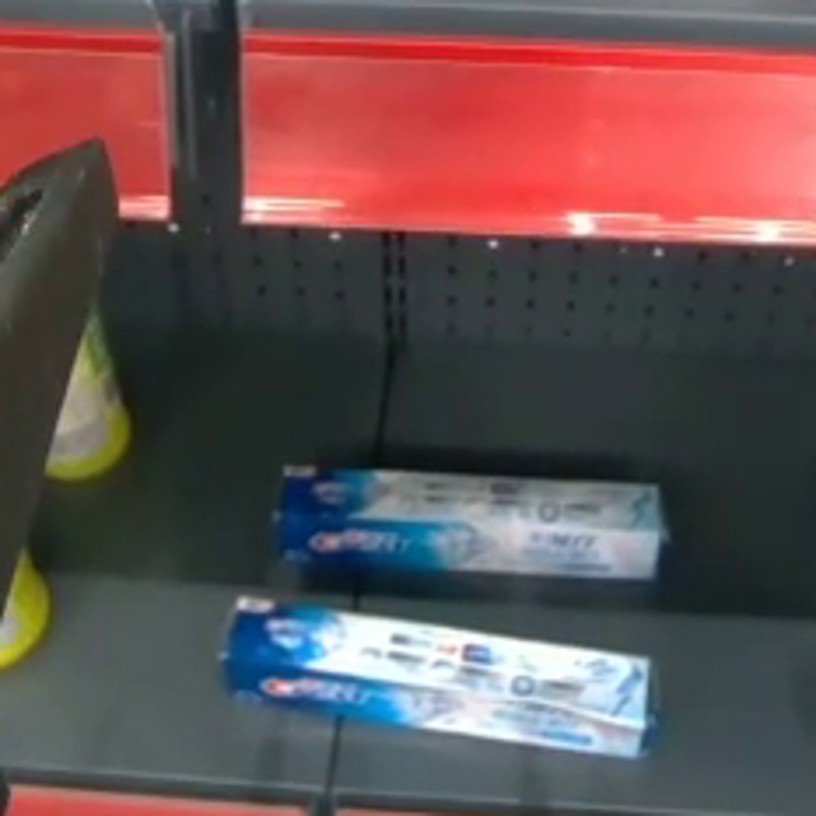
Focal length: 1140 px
* **the toothpaste box seen at (397, 674) est. width (centimetres):** 5.1
* **estimated depth of the toothpaste box seen at (397, 674) (centimetres):** 52.9
* **length estimate for the toothpaste box seen at (397, 674) (centimetres):** 19.9
